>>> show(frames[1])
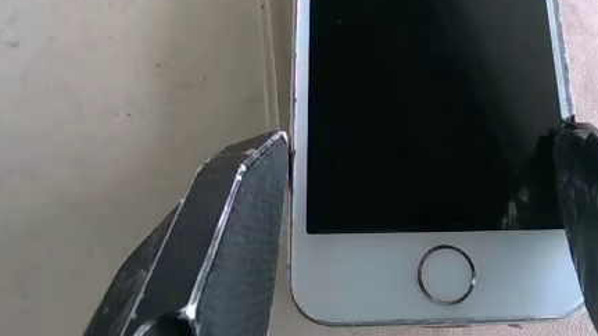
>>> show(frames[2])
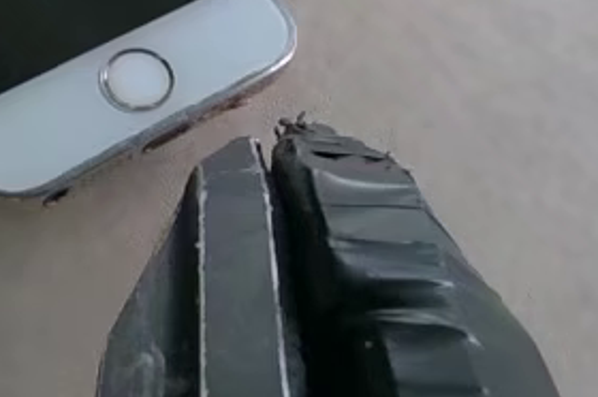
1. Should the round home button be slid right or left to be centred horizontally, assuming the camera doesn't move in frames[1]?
Left.
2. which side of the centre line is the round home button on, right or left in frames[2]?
Left.
